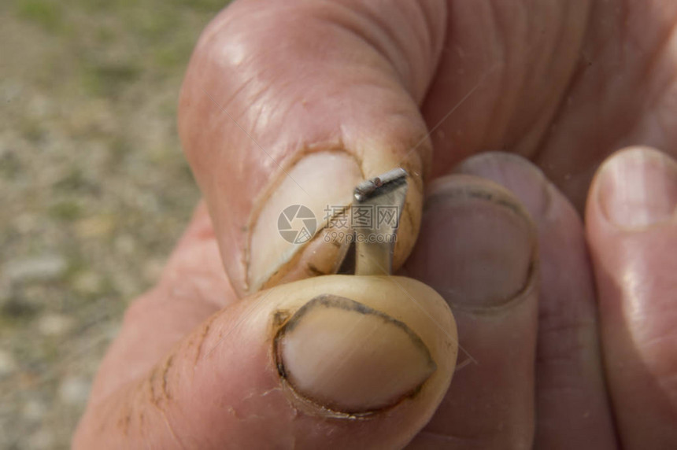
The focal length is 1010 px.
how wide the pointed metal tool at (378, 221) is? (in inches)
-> 0.2 in
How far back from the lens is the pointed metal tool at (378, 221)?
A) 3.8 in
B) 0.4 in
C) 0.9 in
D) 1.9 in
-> A
